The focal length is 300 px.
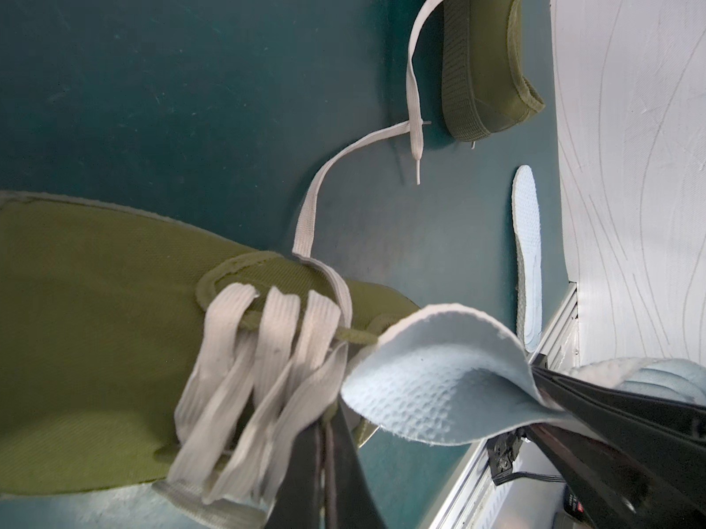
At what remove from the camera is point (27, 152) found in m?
0.100

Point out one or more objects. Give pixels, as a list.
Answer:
- pale blue insole (429, 380)

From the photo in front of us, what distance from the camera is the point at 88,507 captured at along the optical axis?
0.123 metres

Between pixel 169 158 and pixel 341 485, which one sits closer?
pixel 341 485

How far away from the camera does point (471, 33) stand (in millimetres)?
244

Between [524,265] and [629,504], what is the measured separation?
322 mm

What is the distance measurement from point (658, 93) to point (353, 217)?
0.545 m

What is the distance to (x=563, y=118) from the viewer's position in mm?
551

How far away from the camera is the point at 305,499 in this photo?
64mm

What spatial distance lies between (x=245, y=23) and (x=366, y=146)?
0.343 ft

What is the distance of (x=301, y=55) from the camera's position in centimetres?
17.8

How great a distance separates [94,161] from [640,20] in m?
0.677

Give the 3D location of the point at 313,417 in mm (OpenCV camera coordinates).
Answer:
(-11, 38, 79)

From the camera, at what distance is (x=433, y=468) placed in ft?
1.055

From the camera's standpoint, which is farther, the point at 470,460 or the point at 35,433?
the point at 470,460

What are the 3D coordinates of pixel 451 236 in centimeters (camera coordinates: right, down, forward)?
(9.7, -2.7, 31.1)

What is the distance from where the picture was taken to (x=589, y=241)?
0.601 m

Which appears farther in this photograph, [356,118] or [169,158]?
[356,118]
